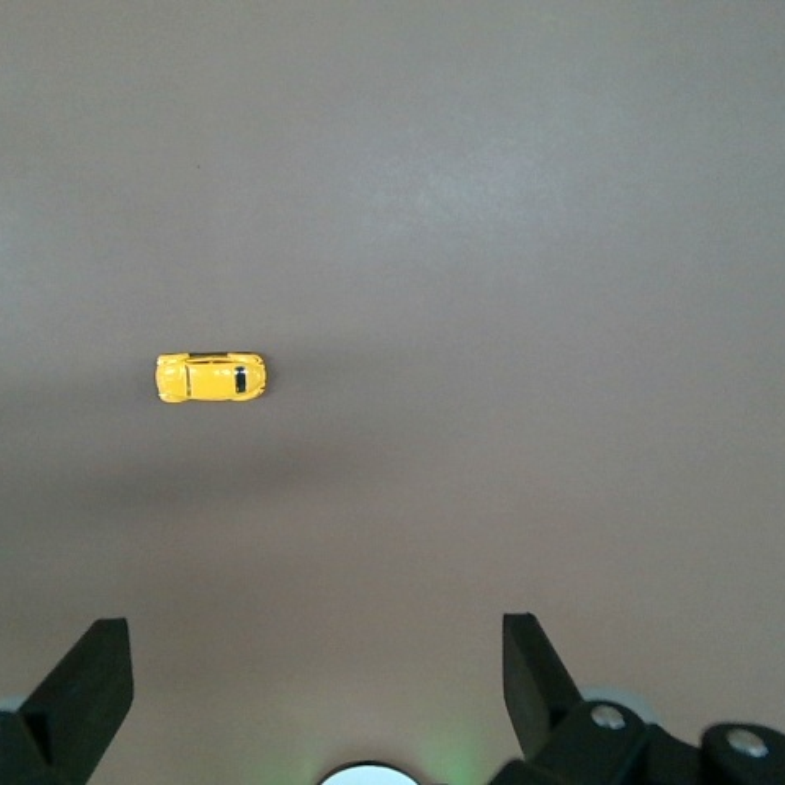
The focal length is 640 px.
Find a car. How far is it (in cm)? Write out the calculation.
Pixel: (211, 378)
Edge pixels: (156, 378), (267, 378)
Apparent span = 267 - 156 = 111 px
Actual span ≈ 10.5 cm
Distance = focal length × actual span / apparent span = 640 × 10.5 / 111 = 60.5 cm
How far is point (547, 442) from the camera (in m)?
0.638
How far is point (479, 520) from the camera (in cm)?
65.7
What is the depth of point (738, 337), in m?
0.612
